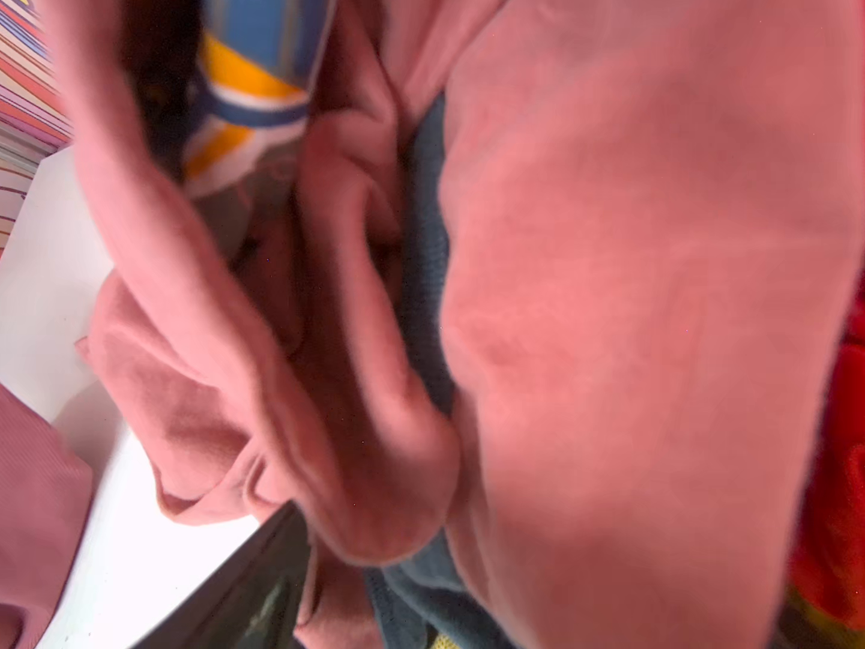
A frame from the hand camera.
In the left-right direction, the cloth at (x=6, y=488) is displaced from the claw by 0.311 m left.
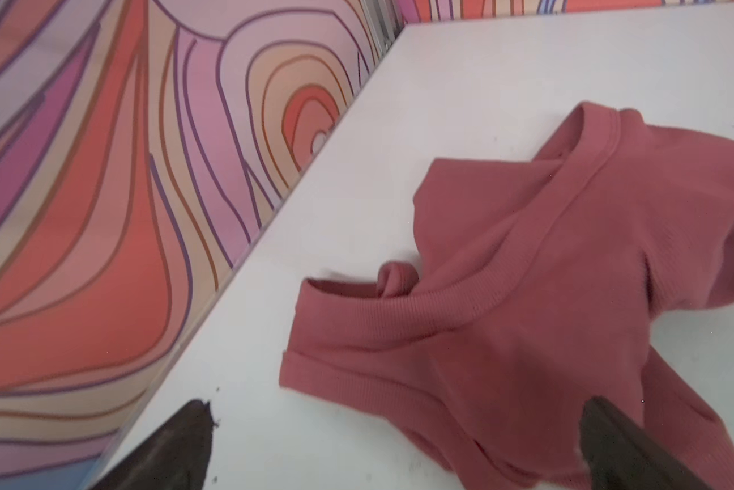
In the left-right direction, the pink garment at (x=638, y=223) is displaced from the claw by 0.100 m right.
